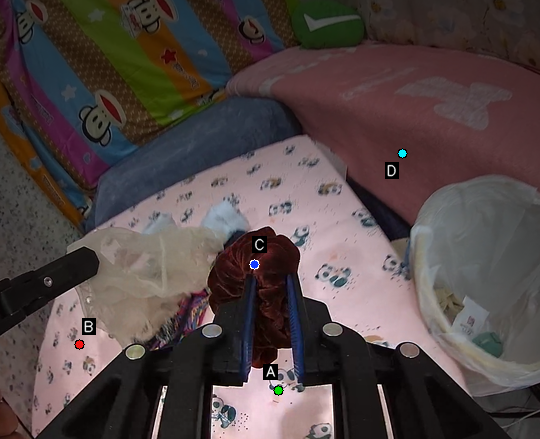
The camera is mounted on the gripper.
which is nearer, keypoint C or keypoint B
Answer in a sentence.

Keypoint C is in front.

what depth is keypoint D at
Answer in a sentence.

I'd estimate 41.4 centimeters.

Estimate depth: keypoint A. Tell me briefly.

18.8 centimeters or so.

